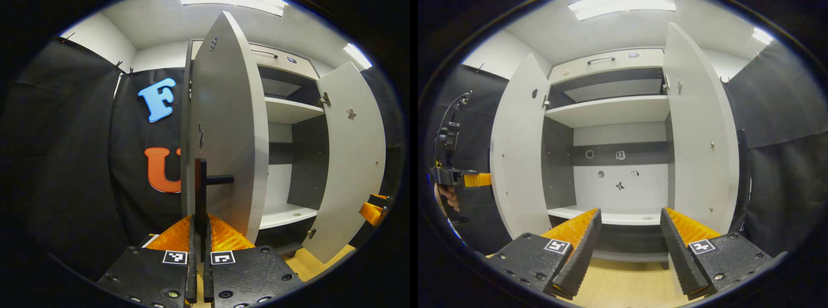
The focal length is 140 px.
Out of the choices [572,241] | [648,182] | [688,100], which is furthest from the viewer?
[648,182]

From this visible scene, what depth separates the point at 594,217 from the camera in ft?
0.403

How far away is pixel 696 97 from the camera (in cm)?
14.0

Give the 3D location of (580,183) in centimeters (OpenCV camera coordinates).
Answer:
(-16.3, 12.9, 49.9)

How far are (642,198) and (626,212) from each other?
81 mm

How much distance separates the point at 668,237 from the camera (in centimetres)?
9.5

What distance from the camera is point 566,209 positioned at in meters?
0.396

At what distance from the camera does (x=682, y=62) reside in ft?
0.507

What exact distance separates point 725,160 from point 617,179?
0.415 m

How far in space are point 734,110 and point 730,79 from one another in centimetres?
25.1

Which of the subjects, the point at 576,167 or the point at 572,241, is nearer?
the point at 572,241

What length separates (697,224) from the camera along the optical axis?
91 mm

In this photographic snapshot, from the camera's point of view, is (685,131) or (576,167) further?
(576,167)

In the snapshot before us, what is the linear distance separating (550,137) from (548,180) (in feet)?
0.483

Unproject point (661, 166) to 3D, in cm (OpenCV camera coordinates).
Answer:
(13.2, 4.9, 45.7)

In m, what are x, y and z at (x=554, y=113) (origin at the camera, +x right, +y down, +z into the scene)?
(-0.203, -0.137, 0.352)

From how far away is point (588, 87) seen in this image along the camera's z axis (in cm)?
40.6

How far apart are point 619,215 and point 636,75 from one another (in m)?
0.474

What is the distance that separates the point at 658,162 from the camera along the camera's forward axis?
459 millimetres

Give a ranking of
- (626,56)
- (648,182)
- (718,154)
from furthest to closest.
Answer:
(648,182) > (626,56) > (718,154)

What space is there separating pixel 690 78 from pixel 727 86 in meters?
0.738

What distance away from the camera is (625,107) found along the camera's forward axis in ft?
1.164

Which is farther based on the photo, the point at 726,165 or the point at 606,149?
the point at 606,149
